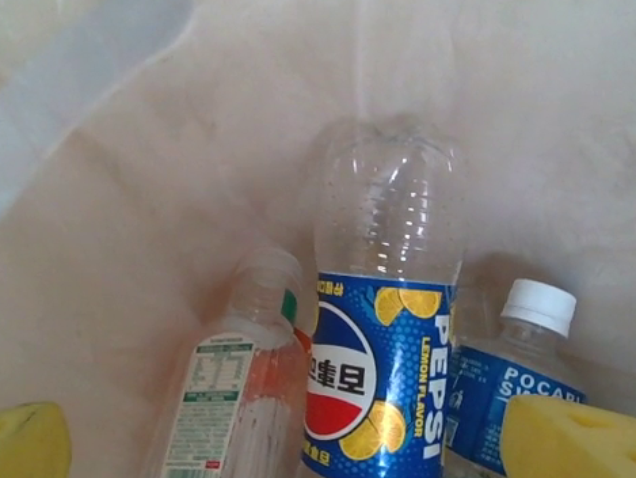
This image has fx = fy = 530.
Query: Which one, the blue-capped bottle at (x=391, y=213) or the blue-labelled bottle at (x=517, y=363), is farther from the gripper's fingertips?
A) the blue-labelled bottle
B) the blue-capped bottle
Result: A
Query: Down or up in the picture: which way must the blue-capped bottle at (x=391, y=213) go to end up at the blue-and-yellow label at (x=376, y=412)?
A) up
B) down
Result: B
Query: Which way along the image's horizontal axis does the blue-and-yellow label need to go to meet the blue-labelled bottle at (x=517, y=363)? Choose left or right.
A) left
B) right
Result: B
